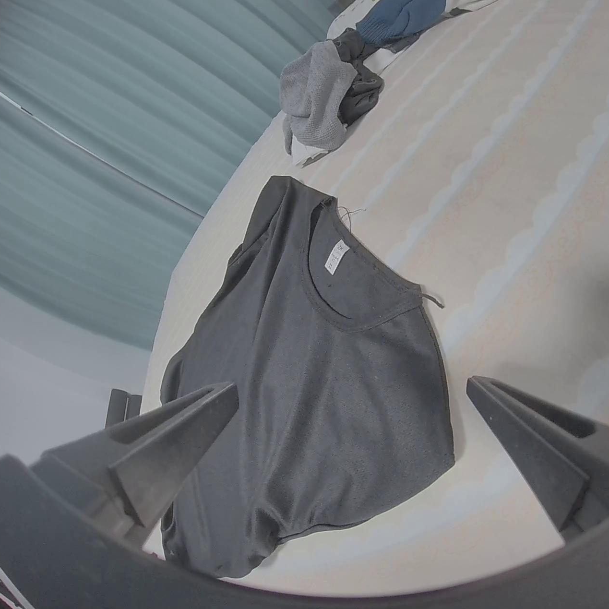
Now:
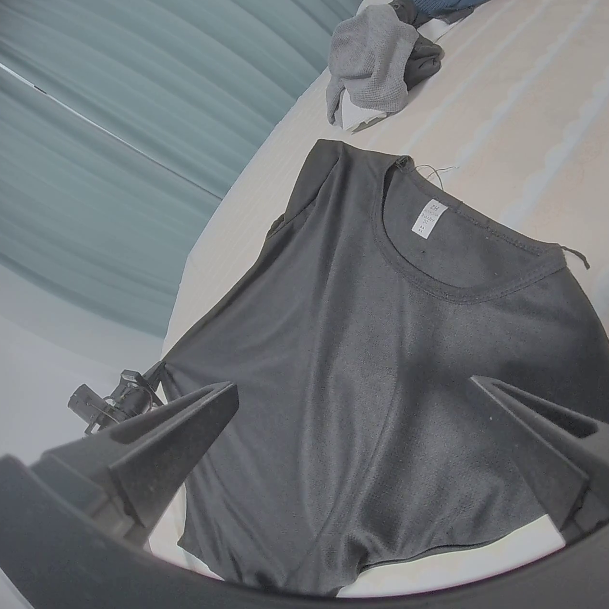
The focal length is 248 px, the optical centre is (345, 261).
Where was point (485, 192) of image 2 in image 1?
[379, 233]
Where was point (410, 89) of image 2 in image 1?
[349, 126]
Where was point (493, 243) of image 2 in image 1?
[376, 280]
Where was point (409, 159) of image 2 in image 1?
[333, 199]
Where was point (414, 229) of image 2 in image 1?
[326, 265]
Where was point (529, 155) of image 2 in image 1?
[418, 198]
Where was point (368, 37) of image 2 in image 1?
[309, 80]
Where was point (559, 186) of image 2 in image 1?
[435, 229]
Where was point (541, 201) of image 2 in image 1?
[417, 243]
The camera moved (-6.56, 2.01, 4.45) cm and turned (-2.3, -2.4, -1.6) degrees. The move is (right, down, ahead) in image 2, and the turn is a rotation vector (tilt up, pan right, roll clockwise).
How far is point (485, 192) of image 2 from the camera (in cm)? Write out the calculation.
Same point in image 1: (379, 233)
Lens distortion: too large to triangulate
Estimated depth ~ 16.8 cm
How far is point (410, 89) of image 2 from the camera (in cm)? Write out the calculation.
Same point in image 1: (349, 126)
Lens distortion: too large to triangulate
Estimated depth ~ 31.1 cm
